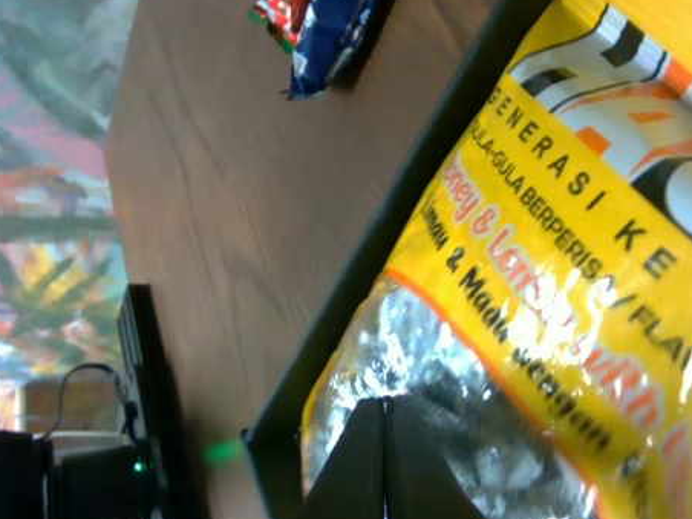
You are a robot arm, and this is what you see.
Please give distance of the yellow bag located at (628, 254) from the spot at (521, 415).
Around 0.030 m.
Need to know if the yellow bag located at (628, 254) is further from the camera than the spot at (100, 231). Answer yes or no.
No.
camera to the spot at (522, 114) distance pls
Around 0.084 m.
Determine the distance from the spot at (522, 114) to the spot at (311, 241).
Around 0.212 m.
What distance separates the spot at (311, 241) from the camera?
Around 0.290 m.
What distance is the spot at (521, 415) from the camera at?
Around 0.078 m.
